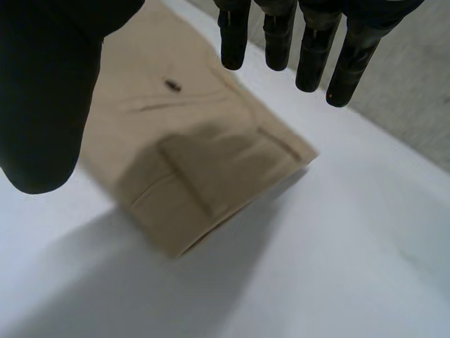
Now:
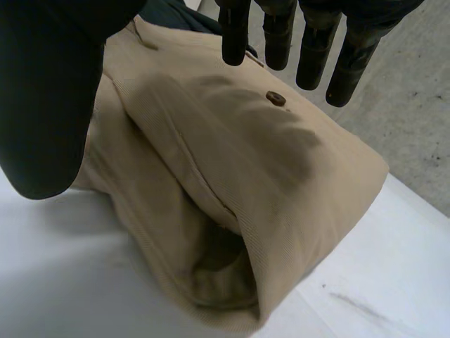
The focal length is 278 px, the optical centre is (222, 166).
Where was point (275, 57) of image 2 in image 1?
on the gripper
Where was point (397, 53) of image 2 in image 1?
out of view
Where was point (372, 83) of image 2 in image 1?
out of view
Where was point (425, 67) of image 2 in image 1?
out of view
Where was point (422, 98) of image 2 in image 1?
out of view
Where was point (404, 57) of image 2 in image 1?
out of view
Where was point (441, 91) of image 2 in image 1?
out of view
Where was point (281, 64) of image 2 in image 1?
on the gripper
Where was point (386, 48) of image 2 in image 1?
out of view
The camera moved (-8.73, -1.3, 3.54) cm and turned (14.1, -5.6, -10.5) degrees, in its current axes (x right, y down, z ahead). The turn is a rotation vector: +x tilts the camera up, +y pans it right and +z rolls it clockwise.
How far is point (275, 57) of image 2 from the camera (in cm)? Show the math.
Match in image 1: it moves with the camera, so can't triangulate
Estimated depth ≈ 15.0 cm
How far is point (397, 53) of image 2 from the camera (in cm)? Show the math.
Match in image 1: out of view, so can't triangulate
Estimated depth ≈ 56.7 cm
